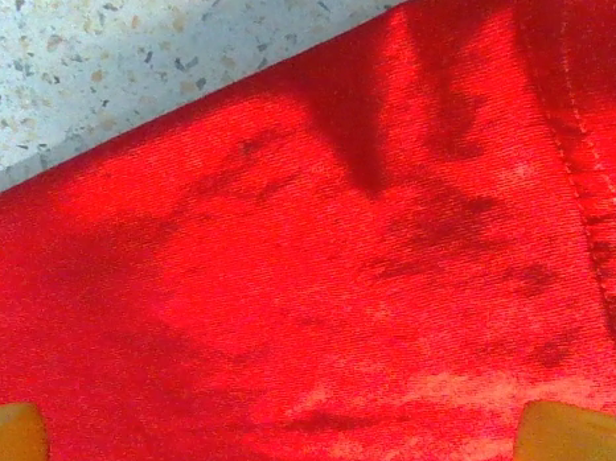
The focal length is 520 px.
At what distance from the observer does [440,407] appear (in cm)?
11.5

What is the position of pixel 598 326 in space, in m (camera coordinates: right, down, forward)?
(0.057, 0.019, 0.105)

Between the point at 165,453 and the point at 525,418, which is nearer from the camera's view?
the point at 525,418

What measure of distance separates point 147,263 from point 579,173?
0.092 m

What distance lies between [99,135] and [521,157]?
0.091 metres

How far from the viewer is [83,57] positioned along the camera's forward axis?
11.5 centimetres

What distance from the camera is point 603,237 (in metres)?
0.101

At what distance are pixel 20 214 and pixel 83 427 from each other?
0.188ft

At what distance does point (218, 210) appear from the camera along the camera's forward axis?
0.113 metres

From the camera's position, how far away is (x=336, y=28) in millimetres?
106

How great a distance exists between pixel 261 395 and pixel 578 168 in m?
0.082

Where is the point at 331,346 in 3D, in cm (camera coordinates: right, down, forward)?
(0.5, 2.6, 11.5)

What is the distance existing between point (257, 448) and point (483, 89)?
0.094 m

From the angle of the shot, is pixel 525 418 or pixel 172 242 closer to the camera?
pixel 525 418

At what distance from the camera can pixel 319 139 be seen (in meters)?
0.107

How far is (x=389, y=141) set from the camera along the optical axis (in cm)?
10.6

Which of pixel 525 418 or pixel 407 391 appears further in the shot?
pixel 407 391

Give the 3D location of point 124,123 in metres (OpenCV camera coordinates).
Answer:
(-0.042, -0.025, 0.116)

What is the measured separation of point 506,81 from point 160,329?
0.091 metres

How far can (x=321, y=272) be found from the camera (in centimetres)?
11.2

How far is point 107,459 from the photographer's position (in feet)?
0.428
